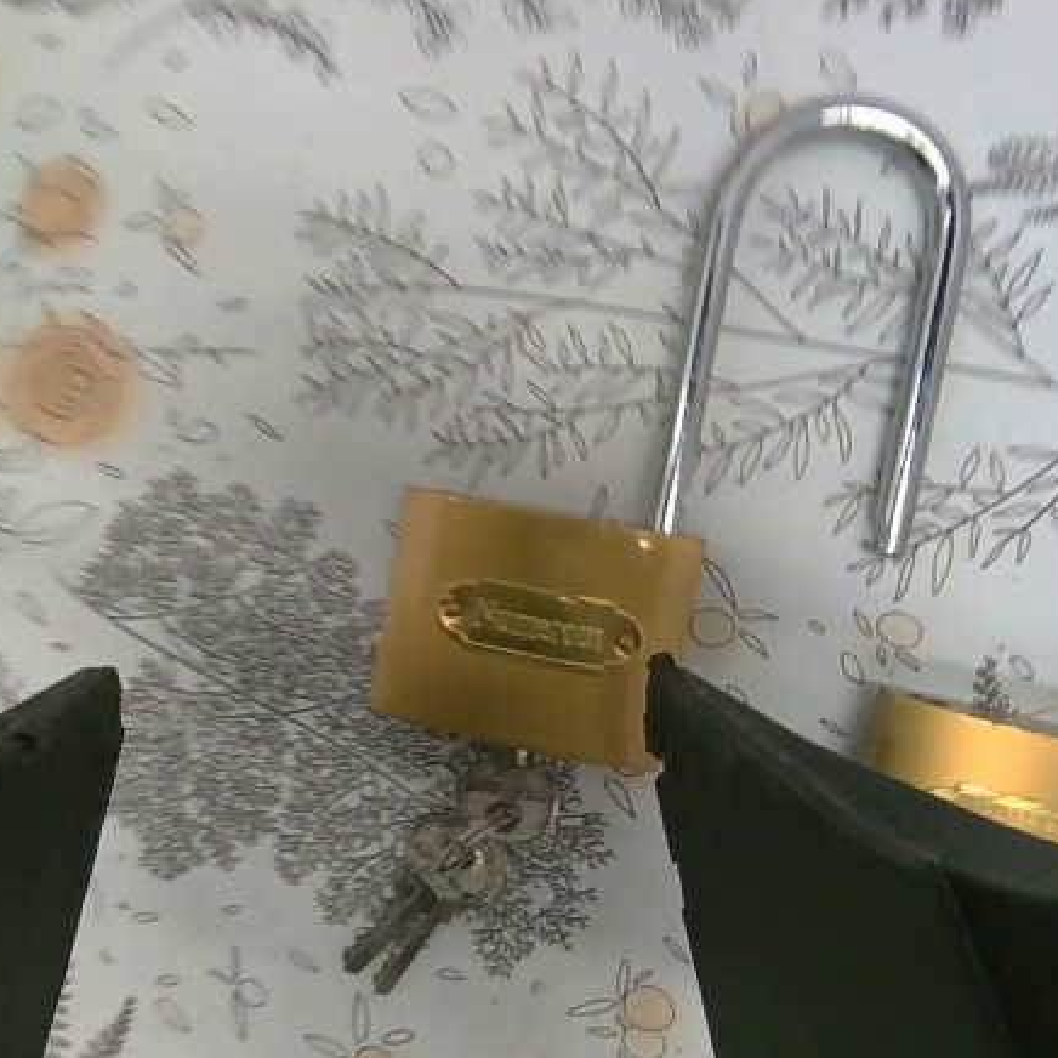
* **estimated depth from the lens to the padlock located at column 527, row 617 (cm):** 18
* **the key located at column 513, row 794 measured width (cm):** 2
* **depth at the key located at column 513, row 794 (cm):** 20
